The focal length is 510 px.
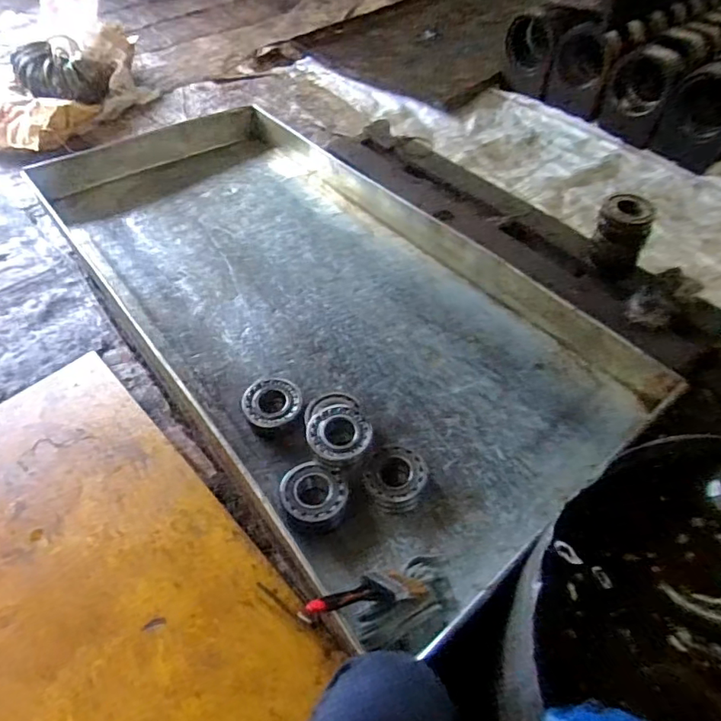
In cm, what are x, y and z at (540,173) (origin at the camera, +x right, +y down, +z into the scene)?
(59.5, -61.7, 169.6)

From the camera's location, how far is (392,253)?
1.286m

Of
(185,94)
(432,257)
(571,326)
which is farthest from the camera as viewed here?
(185,94)

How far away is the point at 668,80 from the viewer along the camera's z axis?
1852 mm

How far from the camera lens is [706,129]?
202.7 cm

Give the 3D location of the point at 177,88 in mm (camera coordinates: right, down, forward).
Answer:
(-746, -1109, 2093)

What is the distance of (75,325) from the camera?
1.306 m

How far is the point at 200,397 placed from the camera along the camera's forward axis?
3.351 feet

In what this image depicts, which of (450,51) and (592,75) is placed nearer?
(592,75)

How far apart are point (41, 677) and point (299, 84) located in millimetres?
2082

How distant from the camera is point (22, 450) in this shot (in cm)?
107.7

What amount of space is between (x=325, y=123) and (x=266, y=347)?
119.2cm

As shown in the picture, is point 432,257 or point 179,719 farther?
point 432,257

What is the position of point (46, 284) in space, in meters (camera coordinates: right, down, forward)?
(-0.854, -0.206, 1.400)

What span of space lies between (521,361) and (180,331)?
0.728 m

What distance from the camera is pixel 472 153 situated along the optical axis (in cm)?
172.5

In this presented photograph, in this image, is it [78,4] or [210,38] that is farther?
[210,38]

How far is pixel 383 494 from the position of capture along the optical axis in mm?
867

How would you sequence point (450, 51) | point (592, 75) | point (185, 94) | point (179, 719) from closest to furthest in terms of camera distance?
point (179, 719) → point (592, 75) → point (185, 94) → point (450, 51)

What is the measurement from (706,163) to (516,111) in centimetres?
81.9

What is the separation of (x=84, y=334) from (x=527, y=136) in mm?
1584

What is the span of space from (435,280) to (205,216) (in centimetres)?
64.8

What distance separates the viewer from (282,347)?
1100 millimetres
